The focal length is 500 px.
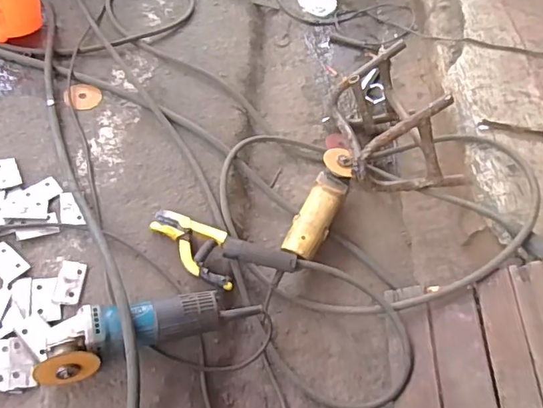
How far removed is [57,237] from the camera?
79.0 centimetres

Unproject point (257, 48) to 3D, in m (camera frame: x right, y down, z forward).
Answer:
(-0.038, -0.400, 1.250)

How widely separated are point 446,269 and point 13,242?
2.462 ft

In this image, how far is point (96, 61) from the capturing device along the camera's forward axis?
3.368ft

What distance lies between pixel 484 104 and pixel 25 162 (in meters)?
0.926

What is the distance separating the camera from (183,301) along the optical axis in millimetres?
724

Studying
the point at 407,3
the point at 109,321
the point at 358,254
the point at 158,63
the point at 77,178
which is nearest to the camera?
the point at 109,321

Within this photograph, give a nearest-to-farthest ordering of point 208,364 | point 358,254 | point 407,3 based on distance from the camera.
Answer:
point 208,364
point 358,254
point 407,3

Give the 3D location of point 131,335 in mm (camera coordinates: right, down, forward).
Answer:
(-189, 175, 664)

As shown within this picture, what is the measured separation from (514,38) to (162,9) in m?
0.860

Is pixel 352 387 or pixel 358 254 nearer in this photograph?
pixel 352 387

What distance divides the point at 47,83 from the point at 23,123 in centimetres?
9.8

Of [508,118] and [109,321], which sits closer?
[109,321]

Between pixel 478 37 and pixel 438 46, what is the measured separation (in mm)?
87

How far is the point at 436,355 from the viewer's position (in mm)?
799

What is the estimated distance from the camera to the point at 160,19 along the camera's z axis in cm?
117.6

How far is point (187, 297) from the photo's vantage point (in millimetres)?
732

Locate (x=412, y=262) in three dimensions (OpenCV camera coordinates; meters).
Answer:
(0.262, 0.107, 0.972)

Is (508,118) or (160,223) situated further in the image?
(508,118)

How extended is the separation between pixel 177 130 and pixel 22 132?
0.296m

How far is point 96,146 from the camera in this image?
0.915m

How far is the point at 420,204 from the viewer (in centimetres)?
103.9

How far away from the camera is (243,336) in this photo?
0.838 meters
